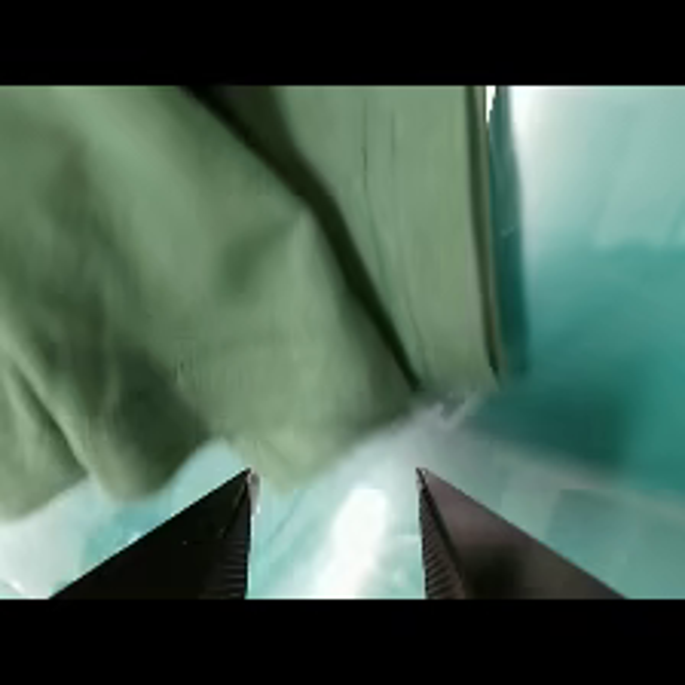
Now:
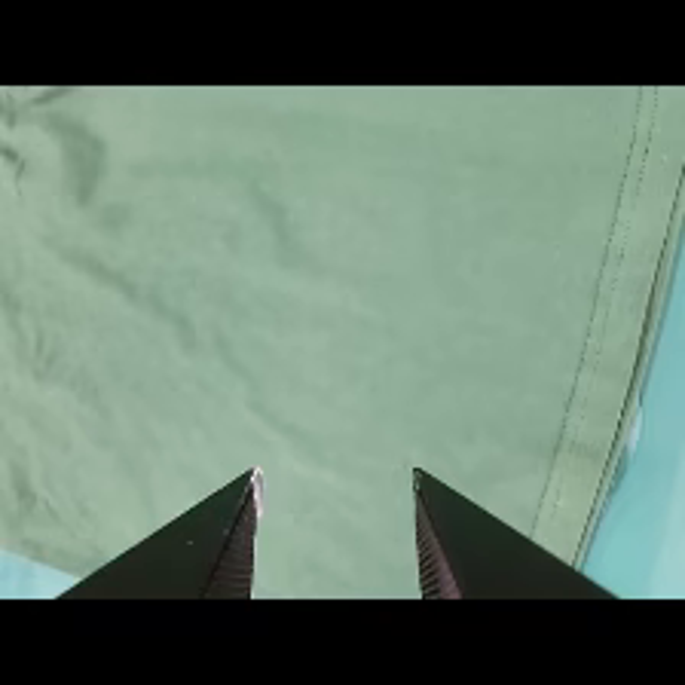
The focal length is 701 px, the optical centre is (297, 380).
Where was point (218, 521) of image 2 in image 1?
on the gripper
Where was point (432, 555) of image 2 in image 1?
on the gripper
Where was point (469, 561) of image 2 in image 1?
on the gripper
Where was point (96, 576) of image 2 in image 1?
on the gripper
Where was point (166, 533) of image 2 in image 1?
on the gripper
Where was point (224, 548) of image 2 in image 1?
on the gripper
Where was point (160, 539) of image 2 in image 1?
on the gripper
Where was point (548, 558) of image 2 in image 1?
on the gripper
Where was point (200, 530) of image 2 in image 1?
on the gripper
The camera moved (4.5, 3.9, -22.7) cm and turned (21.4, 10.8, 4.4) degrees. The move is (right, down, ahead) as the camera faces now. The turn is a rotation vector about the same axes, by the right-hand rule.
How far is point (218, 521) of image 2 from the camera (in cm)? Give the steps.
In image 1: it moves with the camera, so can't triangulate
Estimated depth ~ 13.6 cm
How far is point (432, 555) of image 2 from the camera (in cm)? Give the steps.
In image 1: it moves with the camera, so can't triangulate
Estimated depth ~ 14.4 cm
